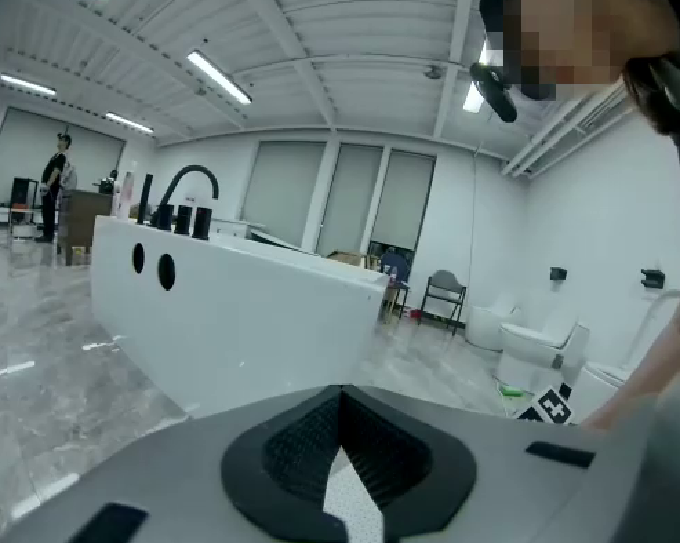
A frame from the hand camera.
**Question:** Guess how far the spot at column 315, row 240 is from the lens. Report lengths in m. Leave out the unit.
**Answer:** 3.63

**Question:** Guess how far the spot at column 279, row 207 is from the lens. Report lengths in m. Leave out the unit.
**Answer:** 3.83

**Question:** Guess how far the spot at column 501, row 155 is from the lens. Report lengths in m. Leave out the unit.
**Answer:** 2.53

